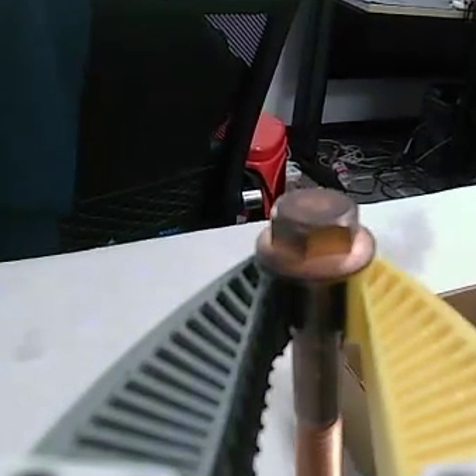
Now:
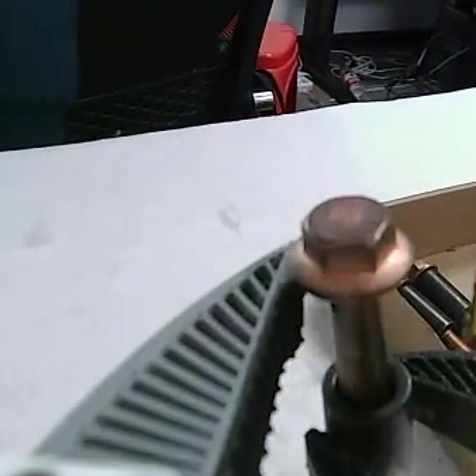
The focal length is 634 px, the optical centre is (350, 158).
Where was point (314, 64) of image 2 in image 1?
[303, 153]
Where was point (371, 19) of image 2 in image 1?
[358, 109]
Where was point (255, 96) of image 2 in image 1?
[244, 194]
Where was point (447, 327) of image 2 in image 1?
hidden
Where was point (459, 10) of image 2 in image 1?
[443, 101]
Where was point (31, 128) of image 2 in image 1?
[27, 237]
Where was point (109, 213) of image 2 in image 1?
[100, 324]
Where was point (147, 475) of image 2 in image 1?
on the gripper
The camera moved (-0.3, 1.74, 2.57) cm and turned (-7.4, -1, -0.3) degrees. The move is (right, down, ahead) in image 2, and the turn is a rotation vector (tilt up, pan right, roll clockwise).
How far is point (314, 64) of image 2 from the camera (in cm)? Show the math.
Match in image 1: (303, 153)
Lens distortion: small
With the camera's turn undone = (303, 153) rotated by (7.4, 1, 0.3) degrees = (314, 70)
Disparity in y = 70 - 64 = 6 px, too small to triangulate
Depth by eye ≈ 243.4 cm
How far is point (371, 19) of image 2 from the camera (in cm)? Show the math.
Match in image 1: (358, 109)
Lens distortion: small
With the camera's turn undone = (358, 109) rotated by (7.4, 1, 0.3) degrees = (370, 25)
Disparity in y = 25 - 19 = 6 px, too small to triangulate
Depth by eye ≈ 257.9 cm
